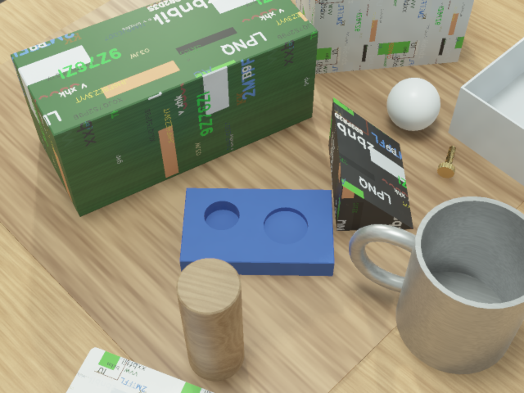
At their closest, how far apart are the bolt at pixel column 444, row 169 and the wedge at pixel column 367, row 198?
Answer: 2.2 cm
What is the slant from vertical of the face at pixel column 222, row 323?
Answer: 0 deg
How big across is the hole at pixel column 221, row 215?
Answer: 2.4 cm
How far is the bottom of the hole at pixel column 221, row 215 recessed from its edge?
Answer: 1.0 cm
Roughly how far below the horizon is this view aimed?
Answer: 54 deg
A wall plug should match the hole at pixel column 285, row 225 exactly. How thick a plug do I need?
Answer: 2.9 cm
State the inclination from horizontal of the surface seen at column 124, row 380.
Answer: 0 deg
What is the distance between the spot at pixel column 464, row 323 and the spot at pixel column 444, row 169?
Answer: 15.7 cm
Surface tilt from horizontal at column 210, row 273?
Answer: 0 deg
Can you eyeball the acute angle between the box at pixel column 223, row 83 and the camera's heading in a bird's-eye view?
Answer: 61 deg
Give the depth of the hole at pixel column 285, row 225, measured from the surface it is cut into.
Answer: 0.4 cm
